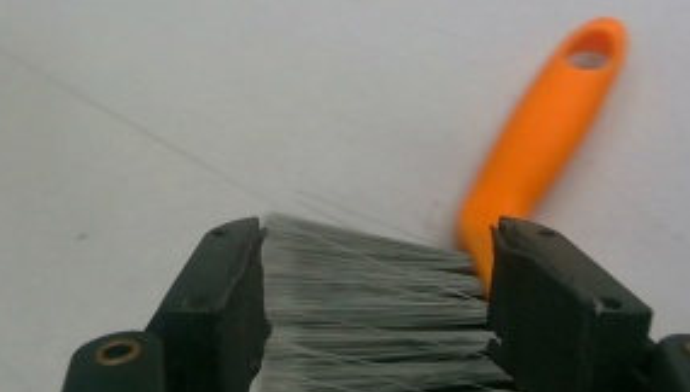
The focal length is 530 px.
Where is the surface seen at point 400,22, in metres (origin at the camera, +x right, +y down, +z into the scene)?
(0.024, -0.076, 0.237)

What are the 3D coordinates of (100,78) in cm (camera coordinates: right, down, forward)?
(-11.0, -5.3, 23.7)

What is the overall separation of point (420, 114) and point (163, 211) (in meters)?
0.101

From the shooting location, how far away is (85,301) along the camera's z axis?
168 mm

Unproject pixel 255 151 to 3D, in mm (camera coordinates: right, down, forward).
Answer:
(-34, -17, 200)

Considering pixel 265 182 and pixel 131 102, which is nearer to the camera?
pixel 265 182

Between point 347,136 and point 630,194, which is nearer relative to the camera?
point 630,194

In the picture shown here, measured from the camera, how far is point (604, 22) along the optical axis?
0.218 meters

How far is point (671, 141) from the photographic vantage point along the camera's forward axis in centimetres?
18.3

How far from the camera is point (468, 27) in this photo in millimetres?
230

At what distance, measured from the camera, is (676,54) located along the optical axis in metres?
0.208

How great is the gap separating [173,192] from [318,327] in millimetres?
80

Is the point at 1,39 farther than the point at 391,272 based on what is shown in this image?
Yes

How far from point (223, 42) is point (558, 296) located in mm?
205

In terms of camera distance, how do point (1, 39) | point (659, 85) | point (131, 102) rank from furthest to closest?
point (1, 39)
point (131, 102)
point (659, 85)

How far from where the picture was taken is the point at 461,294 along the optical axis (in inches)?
5.95

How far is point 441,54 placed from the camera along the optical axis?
0.222m

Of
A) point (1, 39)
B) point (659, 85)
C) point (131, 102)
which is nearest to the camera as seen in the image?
point (659, 85)

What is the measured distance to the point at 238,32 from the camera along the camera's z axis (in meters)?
0.245

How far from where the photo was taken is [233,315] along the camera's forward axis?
7.5cm

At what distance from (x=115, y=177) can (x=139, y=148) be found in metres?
0.016

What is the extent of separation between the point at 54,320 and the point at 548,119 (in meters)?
0.177
